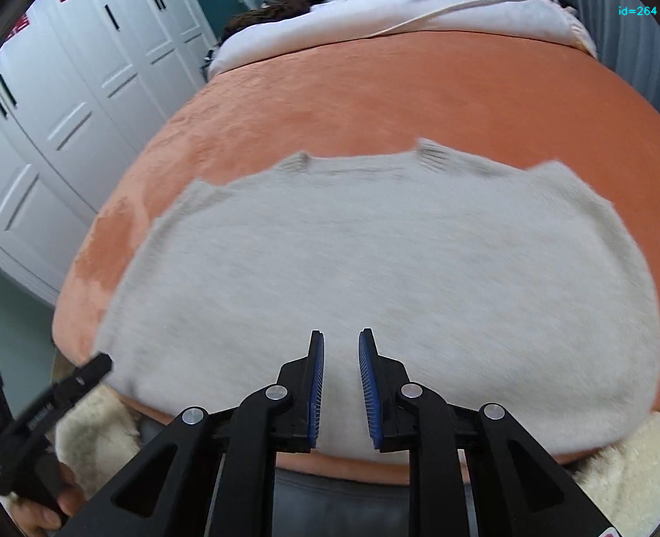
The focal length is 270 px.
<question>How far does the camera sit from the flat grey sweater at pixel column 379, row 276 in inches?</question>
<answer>7.5 inches</answer>
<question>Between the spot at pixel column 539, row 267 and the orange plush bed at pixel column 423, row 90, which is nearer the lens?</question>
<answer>the spot at pixel column 539, row 267</answer>
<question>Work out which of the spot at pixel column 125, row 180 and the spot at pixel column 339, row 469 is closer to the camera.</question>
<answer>the spot at pixel column 339, row 469</answer>
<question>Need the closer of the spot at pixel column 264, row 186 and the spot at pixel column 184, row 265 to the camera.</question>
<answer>the spot at pixel column 184, row 265</answer>
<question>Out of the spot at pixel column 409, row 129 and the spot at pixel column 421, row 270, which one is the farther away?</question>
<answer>the spot at pixel column 409, row 129</answer>
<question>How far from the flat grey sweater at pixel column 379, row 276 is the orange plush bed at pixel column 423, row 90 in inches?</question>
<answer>14.9 inches</answer>
